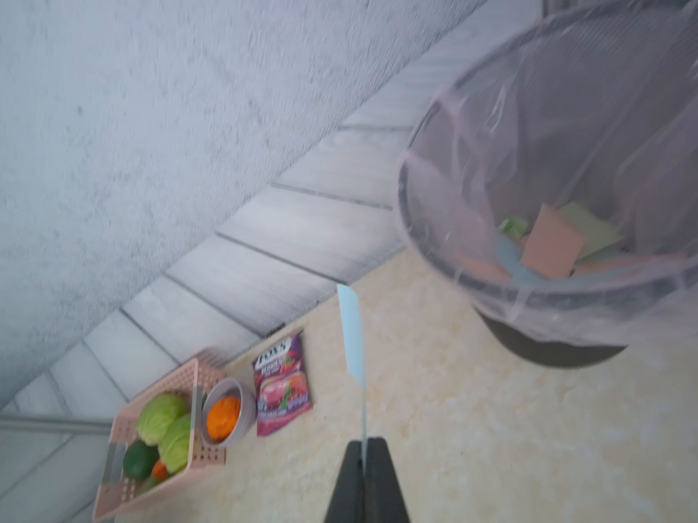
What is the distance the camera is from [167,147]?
39.6 cm

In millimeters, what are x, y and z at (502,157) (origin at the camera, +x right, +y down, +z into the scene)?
(165, -103, 311)

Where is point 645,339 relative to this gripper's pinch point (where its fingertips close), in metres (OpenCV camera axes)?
(0.168, -0.012, 0.069)

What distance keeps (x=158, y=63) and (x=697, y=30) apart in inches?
18.36

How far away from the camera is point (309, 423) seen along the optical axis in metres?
0.503

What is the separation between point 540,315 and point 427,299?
327 mm

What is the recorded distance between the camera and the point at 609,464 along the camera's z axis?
29.1 centimetres

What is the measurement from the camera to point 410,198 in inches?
9.75

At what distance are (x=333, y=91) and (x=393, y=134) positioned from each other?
102 millimetres

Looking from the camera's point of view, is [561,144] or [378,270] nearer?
[561,144]

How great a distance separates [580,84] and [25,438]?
1151 millimetres

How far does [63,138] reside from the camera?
14.54 inches

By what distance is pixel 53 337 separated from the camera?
590mm

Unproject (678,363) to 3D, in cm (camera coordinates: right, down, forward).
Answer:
(35.6, 10.2, 29.6)

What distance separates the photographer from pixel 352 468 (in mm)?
74

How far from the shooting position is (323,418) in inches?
19.41

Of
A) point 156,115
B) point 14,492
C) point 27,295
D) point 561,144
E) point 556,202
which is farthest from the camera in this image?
point 14,492

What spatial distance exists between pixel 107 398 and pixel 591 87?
103.8 centimetres

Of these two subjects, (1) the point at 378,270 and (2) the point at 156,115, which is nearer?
(2) the point at 156,115

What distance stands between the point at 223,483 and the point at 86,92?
1.967 ft

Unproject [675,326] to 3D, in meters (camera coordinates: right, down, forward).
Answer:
(0.175, 0.032, 0.148)

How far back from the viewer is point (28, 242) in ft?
1.484

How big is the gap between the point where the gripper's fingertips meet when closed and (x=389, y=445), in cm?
38.3

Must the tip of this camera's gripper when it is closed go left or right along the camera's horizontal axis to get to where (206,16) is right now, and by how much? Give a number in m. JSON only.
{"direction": "left", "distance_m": 0.151}

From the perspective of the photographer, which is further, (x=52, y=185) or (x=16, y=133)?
(x=52, y=185)

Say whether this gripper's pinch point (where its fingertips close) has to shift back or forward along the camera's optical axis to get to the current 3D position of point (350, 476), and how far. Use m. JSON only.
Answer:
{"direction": "back", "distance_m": 0.022}

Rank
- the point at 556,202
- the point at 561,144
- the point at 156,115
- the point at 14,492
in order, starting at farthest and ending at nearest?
the point at 14,492 > the point at 156,115 > the point at 556,202 > the point at 561,144
